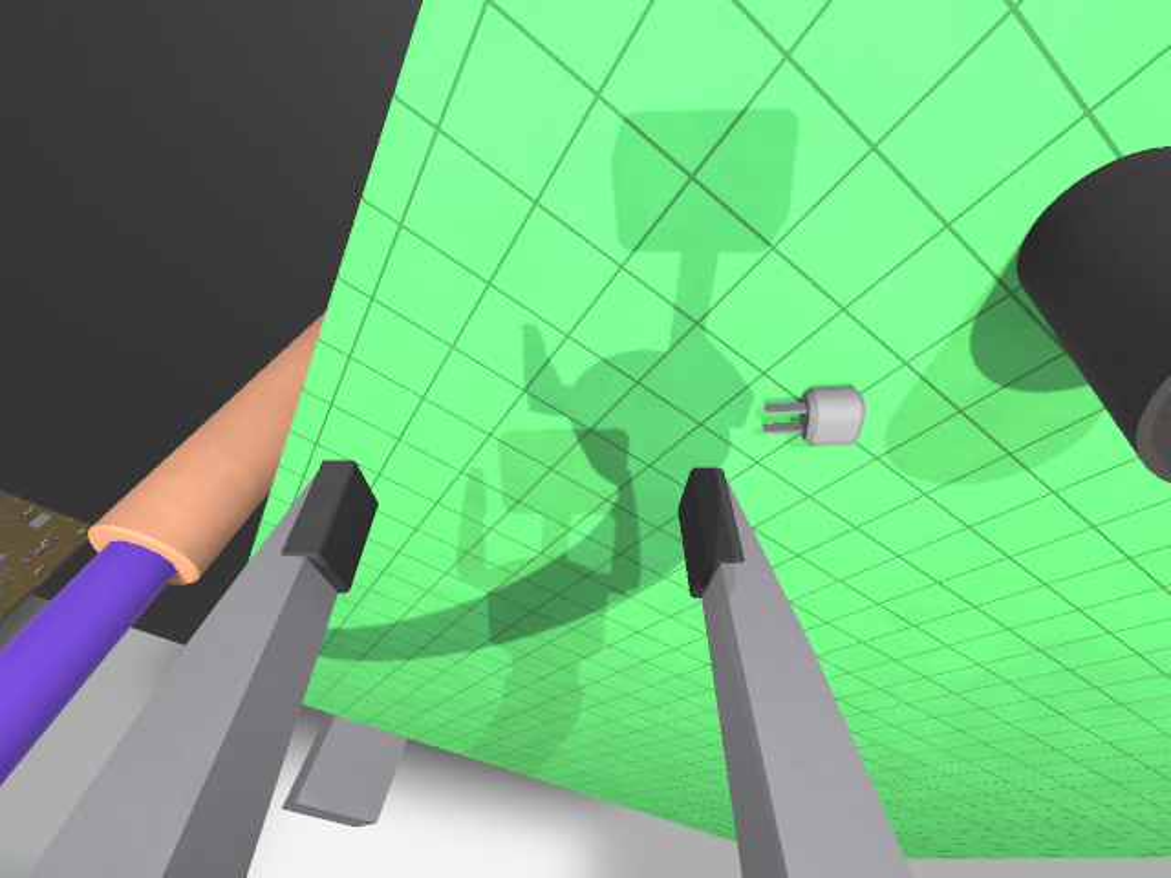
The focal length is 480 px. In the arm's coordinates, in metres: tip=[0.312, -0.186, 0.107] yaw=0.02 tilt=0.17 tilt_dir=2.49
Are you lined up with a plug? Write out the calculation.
Plug: pixel (822, 416)
Where the gripper would land: (597, 250)
Offset right in the image ≈ 0.110 m
Offset up in the image ≈ -0.058 m
Image right, in the arm's axes = (cos(yaw), sin(yaw)) = (cos(0.02), sin(0.02)) = (1.000, 0.020)
Image up, in the arm's axes = (-sin(yaw), cos(yaw)) = (-0.020, 1.000)
Move = offset right × image right + offset up × image up = 0.110 × (1.000, 0.020) + (-0.058) × (-0.020, 1.000) = (0.111, -0.056) m
Goal = tip + move = (0.312, -0.186) + (0.111, -0.056) = (0.423, -0.242) m
Length of the move = √(0.111² + (-0.056)²) = 0.124 m
Lined up (within 0.02 m)? 0.124 ≥ 0.02, so no
